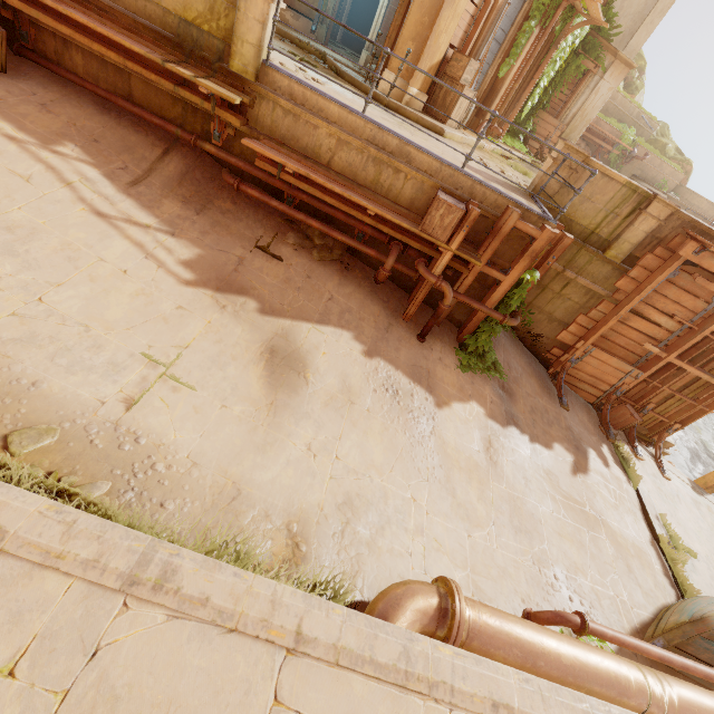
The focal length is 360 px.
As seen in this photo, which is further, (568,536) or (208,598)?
(568,536)

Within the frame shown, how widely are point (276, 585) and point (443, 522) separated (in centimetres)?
356

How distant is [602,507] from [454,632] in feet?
19.5

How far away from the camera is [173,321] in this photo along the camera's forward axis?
5.10 metres

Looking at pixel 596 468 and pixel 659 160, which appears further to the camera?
pixel 659 160

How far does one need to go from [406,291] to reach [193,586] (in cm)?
680

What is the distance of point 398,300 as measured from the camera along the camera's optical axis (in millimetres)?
7918

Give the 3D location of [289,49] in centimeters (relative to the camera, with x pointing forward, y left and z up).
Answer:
(884, 167, 761)

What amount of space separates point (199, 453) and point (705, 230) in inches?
439

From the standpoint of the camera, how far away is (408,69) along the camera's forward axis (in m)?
8.84

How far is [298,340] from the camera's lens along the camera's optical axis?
6.10m

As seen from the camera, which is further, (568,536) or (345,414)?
(568,536)

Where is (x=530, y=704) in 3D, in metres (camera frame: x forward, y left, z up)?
(2.75, -1.34, -2.68)

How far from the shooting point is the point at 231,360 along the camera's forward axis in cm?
521

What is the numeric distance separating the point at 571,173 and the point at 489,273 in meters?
3.09

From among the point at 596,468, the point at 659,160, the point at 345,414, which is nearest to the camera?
the point at 345,414

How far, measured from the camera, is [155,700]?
2.03 m

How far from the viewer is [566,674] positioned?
12.5 feet

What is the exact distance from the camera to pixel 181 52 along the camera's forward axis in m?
6.10

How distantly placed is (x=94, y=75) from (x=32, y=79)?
0.95m

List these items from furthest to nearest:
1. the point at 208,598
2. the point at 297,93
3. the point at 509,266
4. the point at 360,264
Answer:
the point at 360,264 > the point at 509,266 > the point at 297,93 > the point at 208,598

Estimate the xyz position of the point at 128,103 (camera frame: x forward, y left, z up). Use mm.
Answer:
(6605, 4221, 4696)

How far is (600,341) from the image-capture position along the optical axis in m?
9.89
